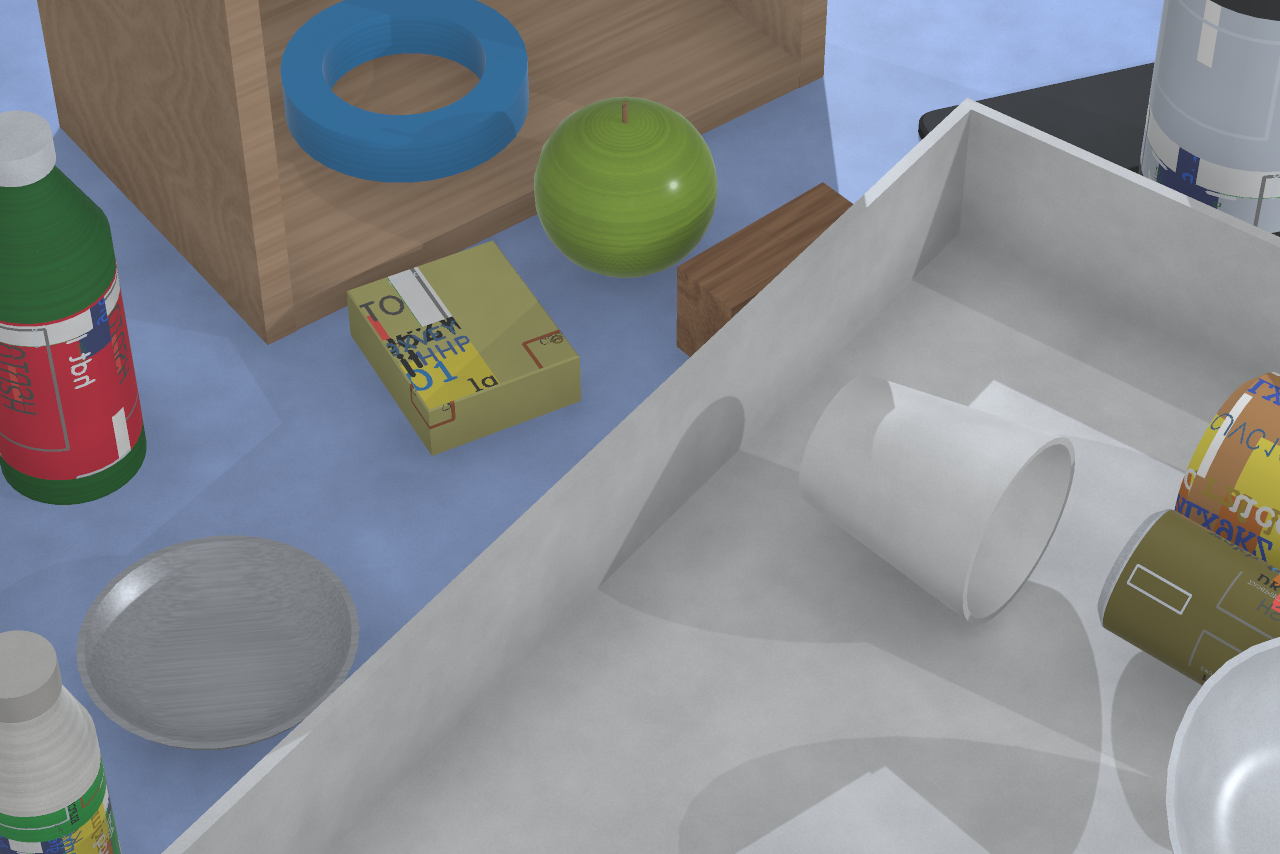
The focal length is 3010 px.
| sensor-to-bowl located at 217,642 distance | 1.19 meters |
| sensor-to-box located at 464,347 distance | 1.28 meters |
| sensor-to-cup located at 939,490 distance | 1.15 meters |
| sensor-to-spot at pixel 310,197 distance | 1.36 meters |
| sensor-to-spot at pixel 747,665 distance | 1.18 meters |
